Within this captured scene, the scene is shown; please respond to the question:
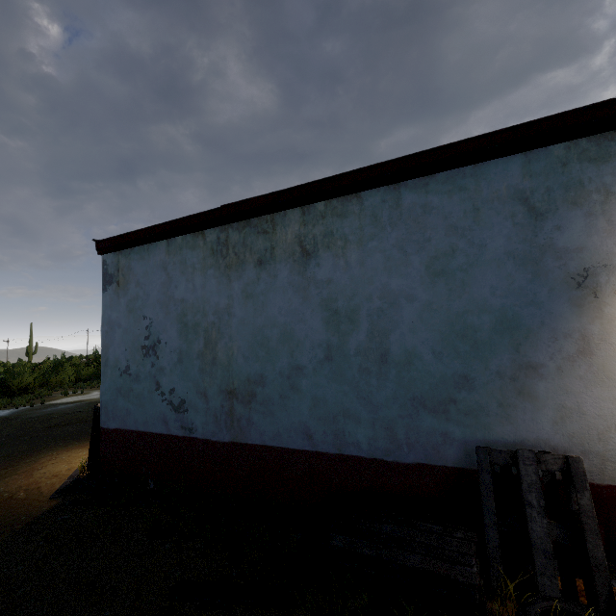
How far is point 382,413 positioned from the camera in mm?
3525

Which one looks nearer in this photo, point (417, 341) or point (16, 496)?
point (417, 341)

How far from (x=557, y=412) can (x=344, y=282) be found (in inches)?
97.2

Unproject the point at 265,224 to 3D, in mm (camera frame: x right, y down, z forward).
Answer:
(-607, -1179, 4363)

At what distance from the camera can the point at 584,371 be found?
2.81m

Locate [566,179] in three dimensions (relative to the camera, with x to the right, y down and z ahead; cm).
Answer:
(248, -123, 296)

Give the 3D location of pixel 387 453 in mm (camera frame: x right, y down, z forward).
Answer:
(896, 1645, 3475)

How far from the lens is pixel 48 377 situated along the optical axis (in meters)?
24.7

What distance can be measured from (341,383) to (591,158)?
3.35 m

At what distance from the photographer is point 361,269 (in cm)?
374

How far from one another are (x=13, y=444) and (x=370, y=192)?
1137 centimetres

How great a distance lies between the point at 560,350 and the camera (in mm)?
2891

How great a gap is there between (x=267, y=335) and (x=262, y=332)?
0.29ft

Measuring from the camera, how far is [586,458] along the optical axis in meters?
2.76

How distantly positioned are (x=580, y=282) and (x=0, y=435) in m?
14.8

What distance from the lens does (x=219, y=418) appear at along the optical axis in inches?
176

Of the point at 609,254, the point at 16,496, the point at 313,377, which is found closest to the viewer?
the point at 609,254

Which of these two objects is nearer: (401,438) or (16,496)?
(401,438)

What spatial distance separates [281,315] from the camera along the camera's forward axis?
4.16 m

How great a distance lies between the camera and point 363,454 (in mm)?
3584

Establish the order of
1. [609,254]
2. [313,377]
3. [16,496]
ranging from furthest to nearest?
[16,496] → [313,377] → [609,254]

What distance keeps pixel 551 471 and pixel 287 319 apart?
3.09 metres
